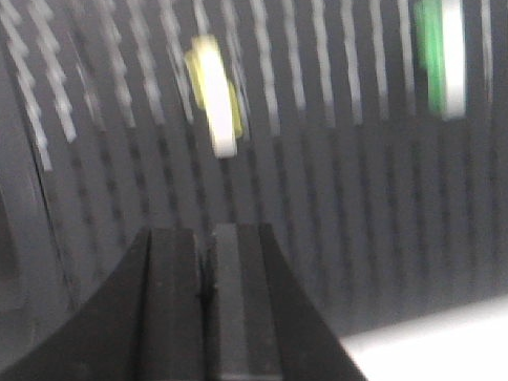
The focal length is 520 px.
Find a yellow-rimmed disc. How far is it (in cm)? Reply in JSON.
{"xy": [215, 97], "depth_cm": 27.7}
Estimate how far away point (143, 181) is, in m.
0.28
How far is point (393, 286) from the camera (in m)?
0.31
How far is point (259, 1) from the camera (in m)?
0.28
